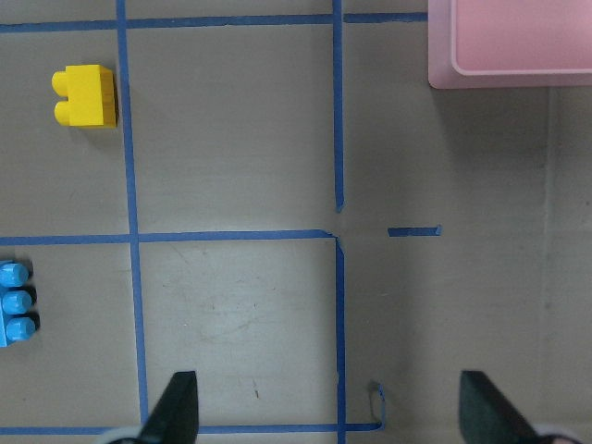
Prompt: fingertips to the yellow block under 20 centimetres?
Response: Nope

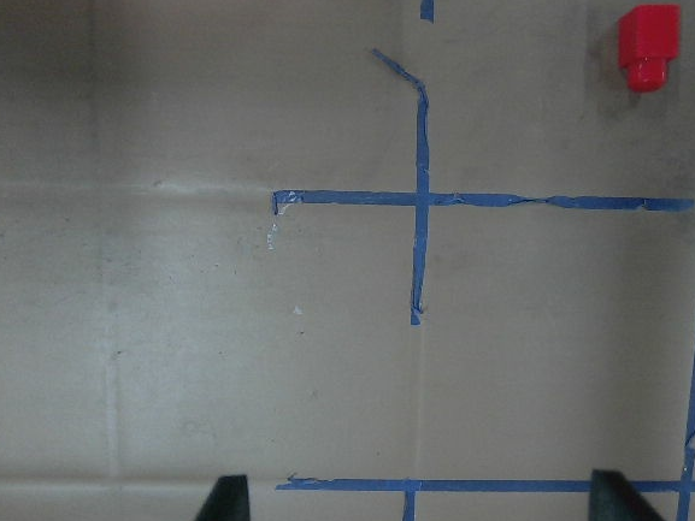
Prompt: fingertips to the red block under 70 centimetres?
Response: Yep

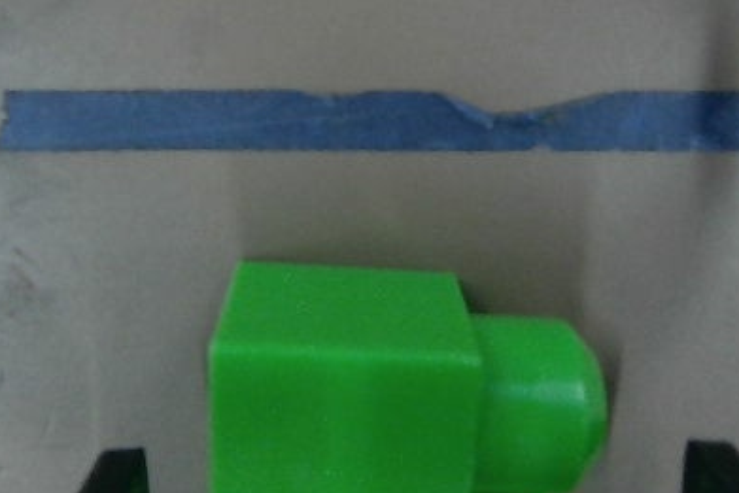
Prompt: fingertips to the green brick at (361, 435) under 2 centimetres?
Response: Nope

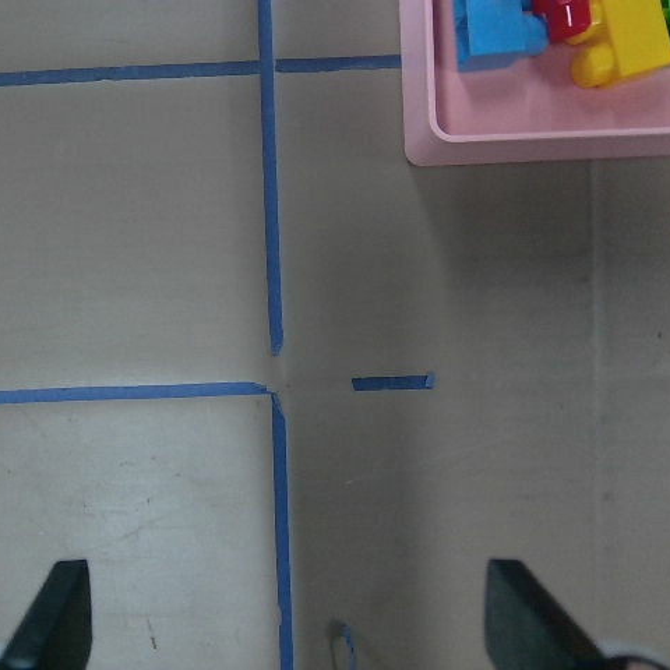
Prompt: fingertips to the blue block at (497, 27) under 20 centimetres?
Response: Nope

